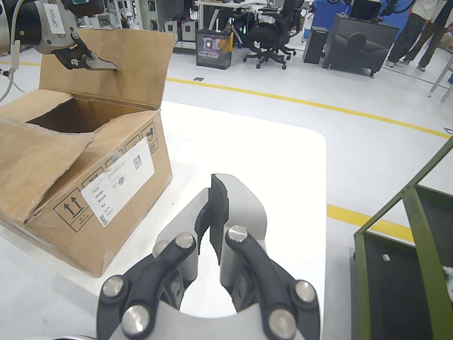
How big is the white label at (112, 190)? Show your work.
Physical span: about 12.4 cm
Edges: (91, 209), (151, 158)
Apparent span = sqrt((151 - 91)^2 + (209 - 158)^2) = 79 px
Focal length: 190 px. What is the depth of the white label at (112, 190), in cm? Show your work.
Distance = focal length * physical span / apparent span = 190 * 12.4 / 79 = 29.8 cm
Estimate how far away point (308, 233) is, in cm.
34.8
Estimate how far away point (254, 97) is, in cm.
220.4
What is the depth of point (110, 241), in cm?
30.0
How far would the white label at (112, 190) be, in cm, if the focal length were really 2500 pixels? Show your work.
Distance = focal length * physical span / apparent span = 2500 * 12.4 / 79 = 392.4 cm
